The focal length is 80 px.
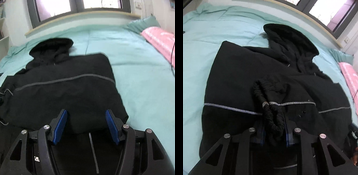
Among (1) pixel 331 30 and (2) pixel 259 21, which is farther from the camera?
(1) pixel 331 30

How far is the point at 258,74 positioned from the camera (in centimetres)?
14.8

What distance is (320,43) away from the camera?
0.667 m

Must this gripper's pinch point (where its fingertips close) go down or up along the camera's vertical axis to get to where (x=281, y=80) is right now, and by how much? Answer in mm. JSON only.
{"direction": "up", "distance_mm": 54}

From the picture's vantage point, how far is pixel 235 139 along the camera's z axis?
62 millimetres

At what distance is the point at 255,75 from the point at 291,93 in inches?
2.66

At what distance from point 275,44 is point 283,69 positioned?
5.17 inches

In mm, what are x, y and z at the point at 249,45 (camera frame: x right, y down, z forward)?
(-70, -139, 243)

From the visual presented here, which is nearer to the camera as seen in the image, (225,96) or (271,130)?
(271,130)

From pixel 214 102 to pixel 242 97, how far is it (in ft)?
0.139

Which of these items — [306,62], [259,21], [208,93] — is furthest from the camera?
[259,21]

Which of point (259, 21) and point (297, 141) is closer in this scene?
point (297, 141)

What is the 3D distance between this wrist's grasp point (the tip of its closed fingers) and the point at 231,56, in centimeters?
13.1

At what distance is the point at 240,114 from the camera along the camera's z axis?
10.2cm

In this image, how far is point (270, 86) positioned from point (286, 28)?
0.311 meters

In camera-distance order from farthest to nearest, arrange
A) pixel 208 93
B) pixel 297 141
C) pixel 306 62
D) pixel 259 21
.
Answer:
pixel 259 21 > pixel 306 62 > pixel 208 93 > pixel 297 141

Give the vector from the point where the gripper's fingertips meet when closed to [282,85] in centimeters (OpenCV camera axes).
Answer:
(1.1, -4.5, 0.7)

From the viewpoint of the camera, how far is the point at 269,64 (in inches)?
6.77

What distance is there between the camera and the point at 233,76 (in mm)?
125

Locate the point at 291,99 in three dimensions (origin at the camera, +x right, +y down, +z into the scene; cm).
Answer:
(3.2, 1.8, 12.6)

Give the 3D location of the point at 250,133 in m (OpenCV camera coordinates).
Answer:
(-0.019, 0.043, 0.067)

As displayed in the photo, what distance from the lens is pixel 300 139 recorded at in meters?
0.058

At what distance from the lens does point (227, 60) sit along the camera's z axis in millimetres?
134

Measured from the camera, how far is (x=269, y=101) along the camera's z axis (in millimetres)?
106

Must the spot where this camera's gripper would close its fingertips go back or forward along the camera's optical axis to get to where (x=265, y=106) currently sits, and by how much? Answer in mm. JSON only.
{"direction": "back", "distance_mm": 27}

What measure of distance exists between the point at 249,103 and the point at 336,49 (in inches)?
40.39

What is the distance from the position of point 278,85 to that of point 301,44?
1.046 ft
